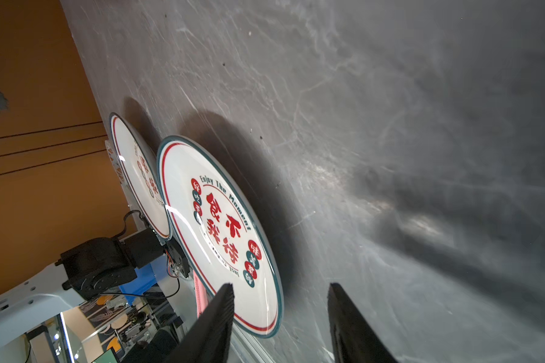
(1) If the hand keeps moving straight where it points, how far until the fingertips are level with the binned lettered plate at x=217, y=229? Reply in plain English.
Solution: For the fingertips to be even with the binned lettered plate at x=217, y=229, the arm must advance 4.5 in.
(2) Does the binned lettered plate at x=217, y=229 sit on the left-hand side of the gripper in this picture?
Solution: yes
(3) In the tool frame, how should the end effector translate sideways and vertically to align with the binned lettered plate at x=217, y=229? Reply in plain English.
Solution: The sideways and vertical offset from the gripper's axis to the binned lettered plate at x=217, y=229 is 2.6 in left and 2.4 in down.
